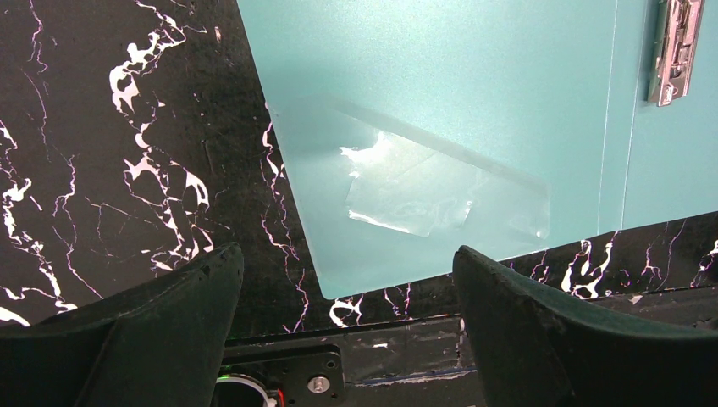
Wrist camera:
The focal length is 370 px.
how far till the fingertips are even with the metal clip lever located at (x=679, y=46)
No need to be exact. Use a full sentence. Counting only the direction the gripper points, the metal clip lever located at (x=679, y=46) is ahead of the jaw tips by 15 centimeters.
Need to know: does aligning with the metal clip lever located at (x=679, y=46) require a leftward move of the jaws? no
